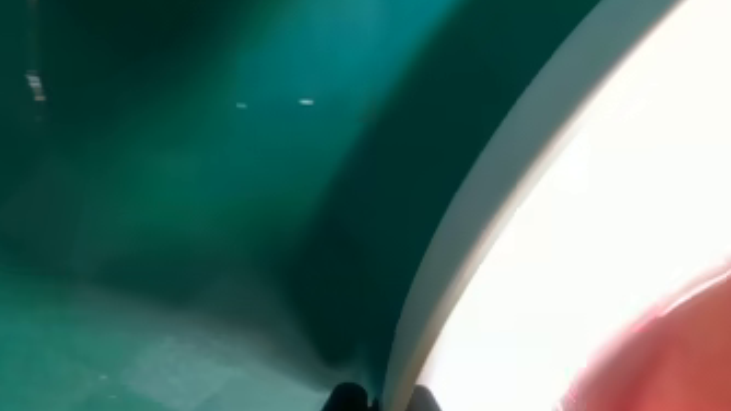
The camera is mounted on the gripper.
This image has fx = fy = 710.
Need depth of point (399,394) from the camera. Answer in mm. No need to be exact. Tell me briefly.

The camera is 95 millimetres from point (399,394).

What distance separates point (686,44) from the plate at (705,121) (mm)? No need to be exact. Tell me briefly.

It's about 12 millimetres.

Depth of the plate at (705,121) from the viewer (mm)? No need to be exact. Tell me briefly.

The depth is 89 millimetres.

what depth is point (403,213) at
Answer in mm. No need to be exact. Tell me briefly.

I'd estimate 90 millimetres.

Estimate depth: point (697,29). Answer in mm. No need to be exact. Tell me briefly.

Its depth is about 81 millimetres.

